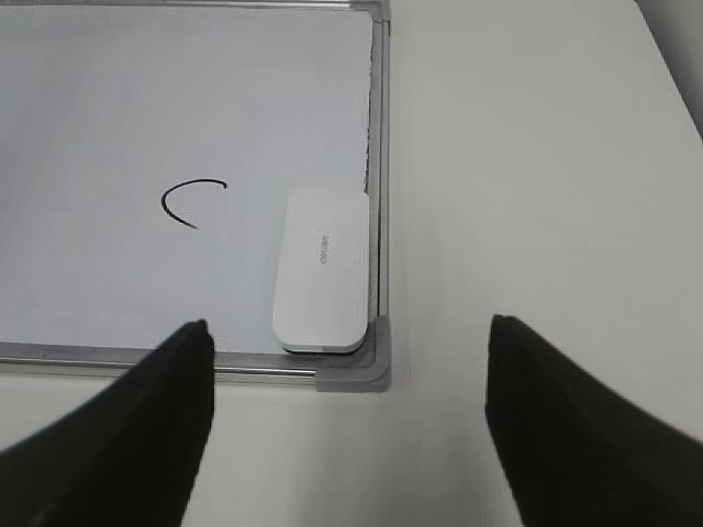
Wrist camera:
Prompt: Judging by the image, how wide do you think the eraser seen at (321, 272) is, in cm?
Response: 6.6 cm or so.

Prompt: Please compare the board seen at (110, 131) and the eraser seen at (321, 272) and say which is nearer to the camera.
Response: That would be the eraser.

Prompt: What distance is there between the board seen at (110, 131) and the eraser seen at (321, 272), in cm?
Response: Roughly 25.9 cm.

